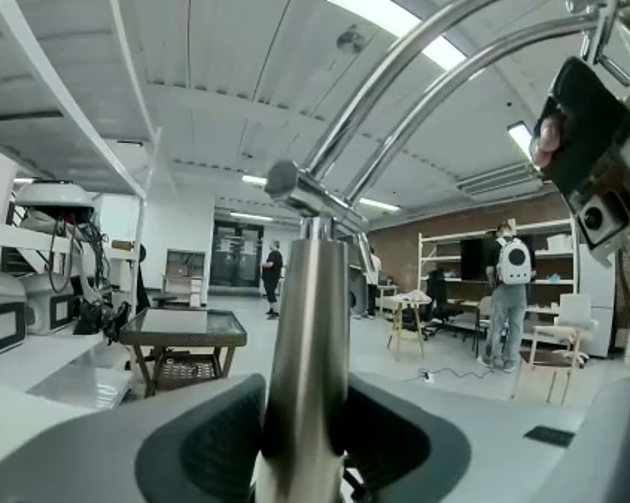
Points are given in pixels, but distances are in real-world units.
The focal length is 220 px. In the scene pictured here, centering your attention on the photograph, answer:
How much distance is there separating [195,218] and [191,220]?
11.9cm

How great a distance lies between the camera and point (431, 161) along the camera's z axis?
133.88 inches

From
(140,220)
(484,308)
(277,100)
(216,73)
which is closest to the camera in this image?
(140,220)

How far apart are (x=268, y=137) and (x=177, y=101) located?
1319mm

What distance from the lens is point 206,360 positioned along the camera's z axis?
4.319 feet

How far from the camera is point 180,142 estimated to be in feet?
9.609

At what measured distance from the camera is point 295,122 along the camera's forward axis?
251.2 centimetres

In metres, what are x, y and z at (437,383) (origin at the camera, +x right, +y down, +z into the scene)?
(1.159, 1.206, 1.790)

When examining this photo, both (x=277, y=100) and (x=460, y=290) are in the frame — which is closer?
(x=277, y=100)

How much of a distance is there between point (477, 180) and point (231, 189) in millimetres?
4880

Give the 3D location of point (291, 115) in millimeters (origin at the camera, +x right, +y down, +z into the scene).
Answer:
(-256, -1613, 2426)

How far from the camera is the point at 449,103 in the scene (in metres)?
2.064

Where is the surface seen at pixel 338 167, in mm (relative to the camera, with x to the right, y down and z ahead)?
(431, -1482, 3846)

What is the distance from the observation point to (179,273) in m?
4.351

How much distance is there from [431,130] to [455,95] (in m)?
0.670

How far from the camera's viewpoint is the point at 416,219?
530.1 cm

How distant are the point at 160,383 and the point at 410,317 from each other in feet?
11.243

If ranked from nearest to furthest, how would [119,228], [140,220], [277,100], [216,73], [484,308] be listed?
[140,220] < [216,73] < [277,100] < [484,308] < [119,228]

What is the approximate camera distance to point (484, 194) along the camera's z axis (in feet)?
12.996

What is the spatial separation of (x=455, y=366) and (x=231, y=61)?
3.841 meters

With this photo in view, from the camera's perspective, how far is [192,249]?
450.3 centimetres

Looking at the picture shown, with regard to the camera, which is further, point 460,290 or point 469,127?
point 460,290
